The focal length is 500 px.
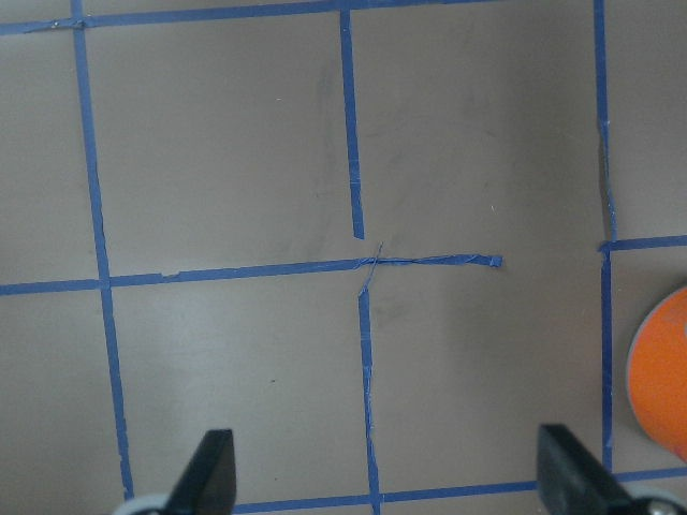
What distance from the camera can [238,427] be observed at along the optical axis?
49.9 centimetres

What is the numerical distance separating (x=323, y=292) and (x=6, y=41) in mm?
372

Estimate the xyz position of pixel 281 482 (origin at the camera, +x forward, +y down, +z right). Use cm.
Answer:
(50.6, 22.8, -6.5)

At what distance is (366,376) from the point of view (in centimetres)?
49.5

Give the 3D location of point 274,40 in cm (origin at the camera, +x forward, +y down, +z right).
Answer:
(45.9, -20.0, -6.6)

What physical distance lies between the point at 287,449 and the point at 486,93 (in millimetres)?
397

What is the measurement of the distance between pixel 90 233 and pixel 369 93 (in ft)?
0.968

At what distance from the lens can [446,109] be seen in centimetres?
46.9

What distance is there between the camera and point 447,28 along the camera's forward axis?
18.14 inches

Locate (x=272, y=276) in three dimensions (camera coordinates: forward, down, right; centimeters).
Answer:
(48.3, 1.8, -7.1)

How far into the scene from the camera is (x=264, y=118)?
0.466 m

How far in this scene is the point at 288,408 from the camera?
49.8 centimetres

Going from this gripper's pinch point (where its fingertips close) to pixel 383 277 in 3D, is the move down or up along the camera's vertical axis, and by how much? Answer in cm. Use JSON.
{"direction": "up", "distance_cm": 3.8}

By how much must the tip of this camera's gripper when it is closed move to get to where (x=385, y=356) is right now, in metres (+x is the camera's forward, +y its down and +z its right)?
(0.334, 0.041, 0.028)

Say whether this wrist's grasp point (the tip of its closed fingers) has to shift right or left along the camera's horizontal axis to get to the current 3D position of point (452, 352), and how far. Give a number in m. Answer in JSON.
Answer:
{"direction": "right", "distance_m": 0.094}

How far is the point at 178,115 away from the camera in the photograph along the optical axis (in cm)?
46.4

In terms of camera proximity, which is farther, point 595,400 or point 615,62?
point 595,400

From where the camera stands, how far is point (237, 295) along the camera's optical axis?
0.484 metres

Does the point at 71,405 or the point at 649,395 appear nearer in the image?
the point at 649,395

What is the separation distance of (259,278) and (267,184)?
9.1 centimetres

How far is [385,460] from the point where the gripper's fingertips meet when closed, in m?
0.377

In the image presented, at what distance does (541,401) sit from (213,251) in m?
0.358

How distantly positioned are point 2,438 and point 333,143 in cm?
44.0

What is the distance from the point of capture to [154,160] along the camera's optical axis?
46.8cm
